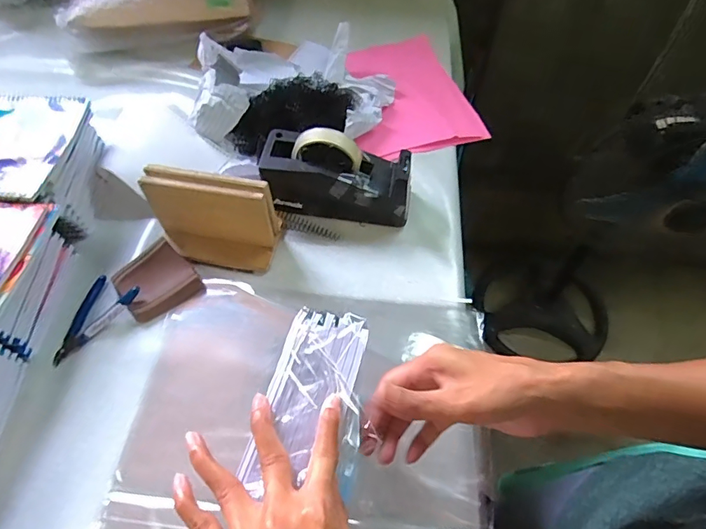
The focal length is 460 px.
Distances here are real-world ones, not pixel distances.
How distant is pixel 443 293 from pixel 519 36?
96.4 centimetres

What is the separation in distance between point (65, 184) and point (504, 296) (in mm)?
1273

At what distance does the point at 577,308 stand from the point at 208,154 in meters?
1.252

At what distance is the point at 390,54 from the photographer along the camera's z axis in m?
0.838

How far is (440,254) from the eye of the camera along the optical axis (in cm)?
64.7

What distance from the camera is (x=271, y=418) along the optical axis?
12.60 inches

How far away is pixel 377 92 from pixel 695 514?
2.230ft

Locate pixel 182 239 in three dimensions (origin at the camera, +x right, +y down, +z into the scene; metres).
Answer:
(-0.236, -0.035, 0.641)

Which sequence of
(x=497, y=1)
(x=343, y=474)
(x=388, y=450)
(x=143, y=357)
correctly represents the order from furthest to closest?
(x=497, y=1) → (x=143, y=357) → (x=343, y=474) → (x=388, y=450)

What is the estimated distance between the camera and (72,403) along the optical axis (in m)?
0.541

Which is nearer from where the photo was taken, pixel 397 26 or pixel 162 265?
pixel 162 265

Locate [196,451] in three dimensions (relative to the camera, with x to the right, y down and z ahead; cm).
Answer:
(-10.3, 12.3, 30.4)

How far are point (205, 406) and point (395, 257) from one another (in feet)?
1.004

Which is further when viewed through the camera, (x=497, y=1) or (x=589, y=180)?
(x=497, y=1)

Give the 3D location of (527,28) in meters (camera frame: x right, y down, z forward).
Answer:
(0.460, -0.621, 1.218)

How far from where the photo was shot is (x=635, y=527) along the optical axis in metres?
0.342

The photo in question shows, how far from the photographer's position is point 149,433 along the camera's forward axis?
514 mm

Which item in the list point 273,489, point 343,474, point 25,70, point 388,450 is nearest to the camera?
point 273,489

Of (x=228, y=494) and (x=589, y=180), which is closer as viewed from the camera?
(x=228, y=494)

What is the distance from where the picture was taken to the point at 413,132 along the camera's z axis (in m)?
0.767

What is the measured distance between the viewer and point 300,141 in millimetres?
600

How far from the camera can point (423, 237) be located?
66.3cm

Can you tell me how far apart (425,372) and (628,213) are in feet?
2.513
